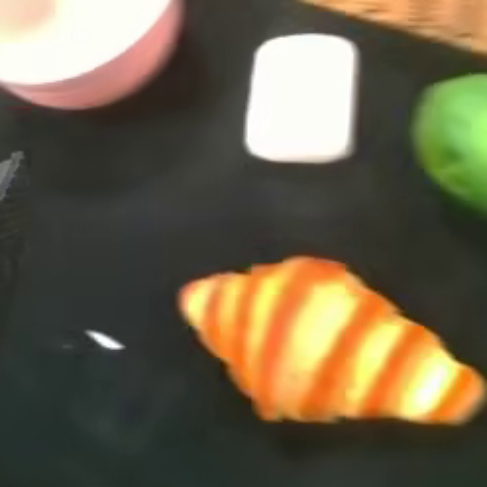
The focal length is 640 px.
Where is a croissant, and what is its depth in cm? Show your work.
Pixel: (328, 342)
Endpoints: (331, 421), (334, 262)
Size in pixels = √((334 - 331)² + (421 - 262)²) = 159 px
Actual size ≈ 7.9 cm
Depth = focal length × actual size / size in pixels = 640 × 7.9 / 159 = 31.8 cm
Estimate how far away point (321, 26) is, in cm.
43.7
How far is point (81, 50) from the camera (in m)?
0.461
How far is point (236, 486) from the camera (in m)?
0.320
